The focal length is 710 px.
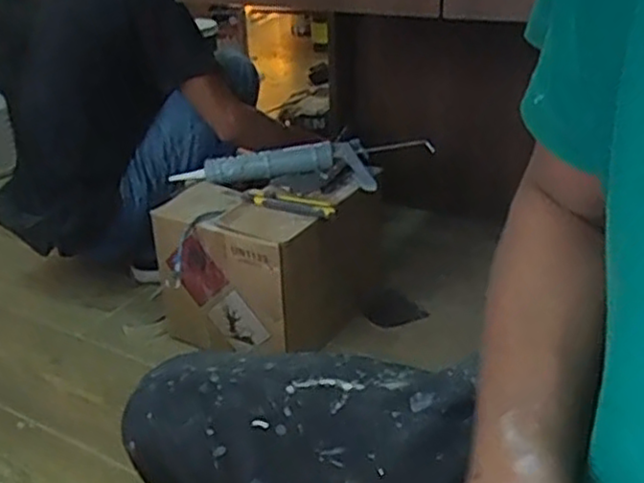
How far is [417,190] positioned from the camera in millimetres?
1565

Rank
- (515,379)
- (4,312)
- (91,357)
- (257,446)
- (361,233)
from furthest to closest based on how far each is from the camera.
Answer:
(361,233)
(4,312)
(91,357)
(257,446)
(515,379)

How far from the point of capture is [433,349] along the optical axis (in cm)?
122.6

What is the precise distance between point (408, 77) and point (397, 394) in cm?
106.7

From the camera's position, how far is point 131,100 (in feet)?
4.271

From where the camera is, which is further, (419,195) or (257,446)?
(419,195)

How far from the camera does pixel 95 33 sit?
1.220m

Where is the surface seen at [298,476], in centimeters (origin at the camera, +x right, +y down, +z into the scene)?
(-1.9, 18.9, 57.2)

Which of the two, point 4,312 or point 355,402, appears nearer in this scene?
point 355,402

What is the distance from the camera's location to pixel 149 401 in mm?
637

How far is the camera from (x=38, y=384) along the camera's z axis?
1213 mm

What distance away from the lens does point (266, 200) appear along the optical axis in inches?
45.51

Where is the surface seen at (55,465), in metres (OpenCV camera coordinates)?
(-0.389, 0.327, 1.036)

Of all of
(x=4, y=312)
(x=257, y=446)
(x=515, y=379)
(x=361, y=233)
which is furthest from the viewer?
(x=361, y=233)

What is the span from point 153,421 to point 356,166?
0.717 meters

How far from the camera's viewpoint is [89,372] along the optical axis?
4.021 feet

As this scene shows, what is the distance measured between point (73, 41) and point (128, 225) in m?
0.342

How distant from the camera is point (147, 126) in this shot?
132.0cm

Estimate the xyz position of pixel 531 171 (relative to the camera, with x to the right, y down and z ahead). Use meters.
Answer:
(0.128, -0.043, 0.439)

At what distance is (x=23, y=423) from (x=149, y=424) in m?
0.598

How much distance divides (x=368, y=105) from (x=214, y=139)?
1.239 ft

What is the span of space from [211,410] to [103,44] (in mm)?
833

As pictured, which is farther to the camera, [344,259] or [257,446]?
[344,259]
